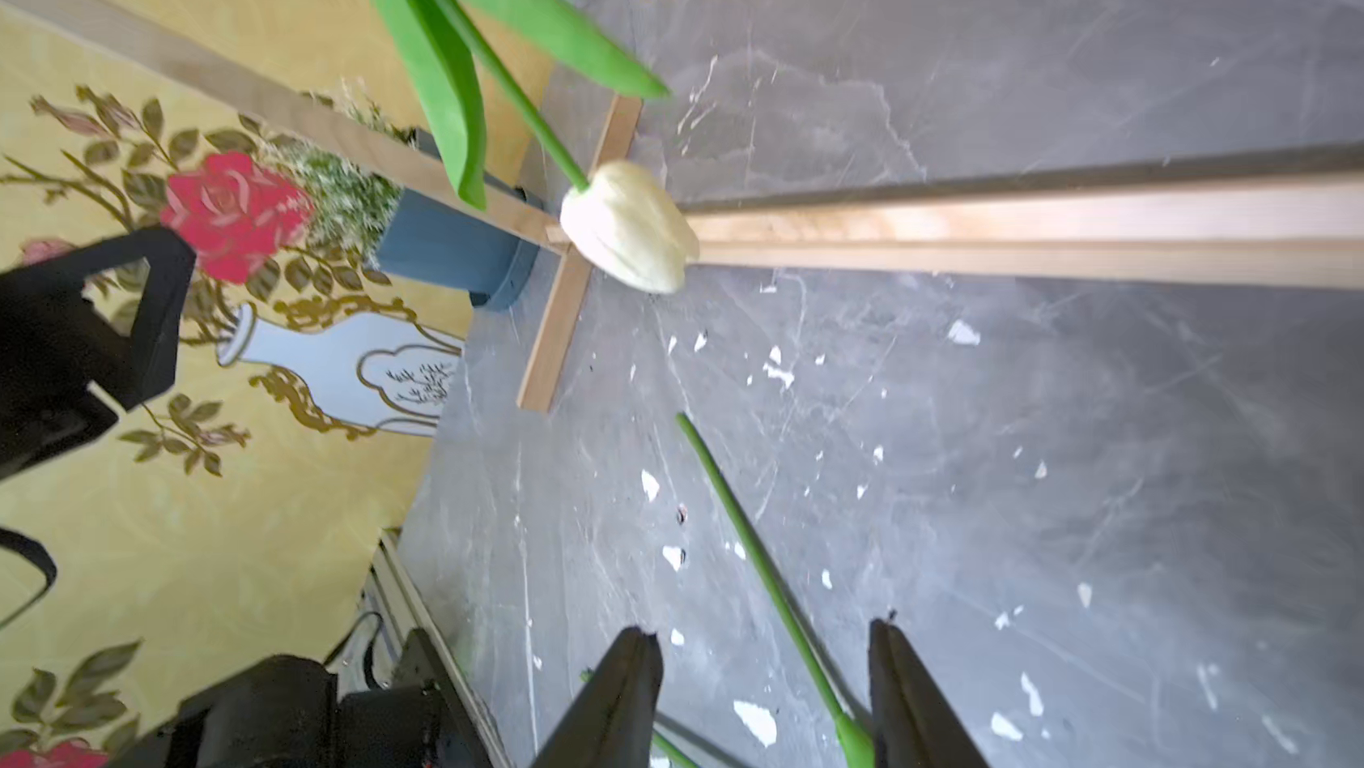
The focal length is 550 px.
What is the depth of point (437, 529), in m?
0.557
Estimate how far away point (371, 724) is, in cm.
39.2
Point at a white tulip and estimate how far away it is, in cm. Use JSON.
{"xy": [625, 225], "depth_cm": 20.4}
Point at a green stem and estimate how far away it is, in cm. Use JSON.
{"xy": [706, 458], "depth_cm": 30.7}
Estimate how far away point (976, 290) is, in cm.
22.7
